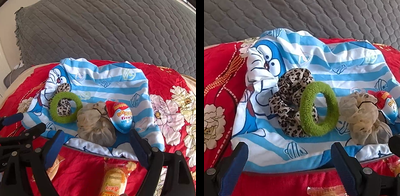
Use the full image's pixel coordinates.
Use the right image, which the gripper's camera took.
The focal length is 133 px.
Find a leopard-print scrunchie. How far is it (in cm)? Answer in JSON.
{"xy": [290, 101], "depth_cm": 21.1}
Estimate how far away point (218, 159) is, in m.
0.164
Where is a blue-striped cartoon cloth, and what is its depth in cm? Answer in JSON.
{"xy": [335, 69], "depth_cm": 26.5}
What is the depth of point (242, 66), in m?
0.287
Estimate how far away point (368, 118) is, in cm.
16.4
